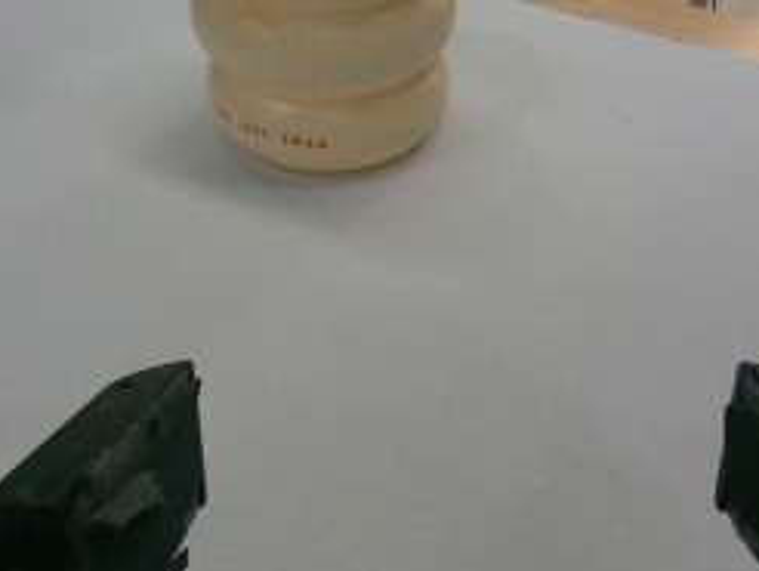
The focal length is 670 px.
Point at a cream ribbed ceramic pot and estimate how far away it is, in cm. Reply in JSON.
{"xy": [328, 75], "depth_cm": 23.6}
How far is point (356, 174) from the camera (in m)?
0.277
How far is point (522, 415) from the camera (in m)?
0.205
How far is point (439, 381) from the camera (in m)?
0.213
